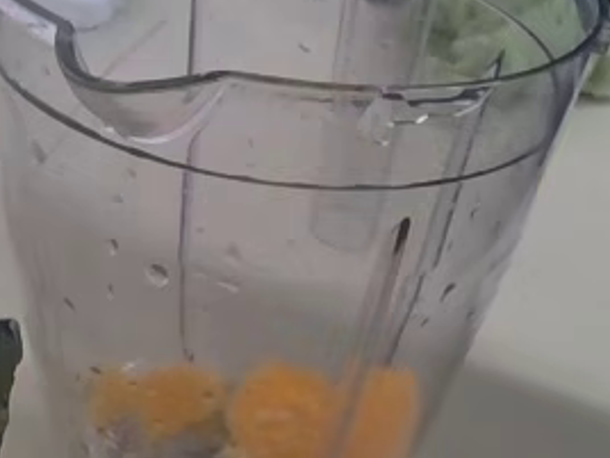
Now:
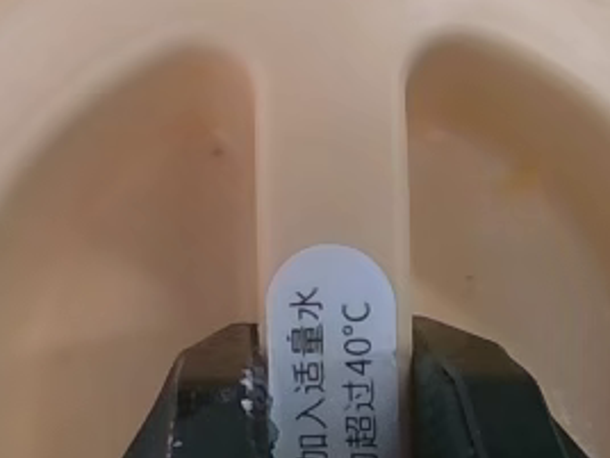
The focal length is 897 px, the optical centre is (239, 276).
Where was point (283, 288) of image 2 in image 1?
out of view
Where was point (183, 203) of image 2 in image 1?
out of view
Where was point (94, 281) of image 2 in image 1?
out of view
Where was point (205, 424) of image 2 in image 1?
on the gripper
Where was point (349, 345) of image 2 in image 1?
out of view
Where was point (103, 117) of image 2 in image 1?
out of view
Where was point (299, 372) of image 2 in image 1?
out of view
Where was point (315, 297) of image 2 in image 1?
out of view
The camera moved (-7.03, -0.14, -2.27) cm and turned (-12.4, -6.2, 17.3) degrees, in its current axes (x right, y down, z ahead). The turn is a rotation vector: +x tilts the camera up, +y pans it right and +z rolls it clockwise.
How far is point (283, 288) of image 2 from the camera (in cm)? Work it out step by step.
In image 1: out of view, so can't triangulate
Estimated depth ≈ 8.9 cm
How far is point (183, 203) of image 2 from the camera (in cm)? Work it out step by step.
In image 1: out of view, so can't triangulate
Estimated depth ≈ 11.1 cm
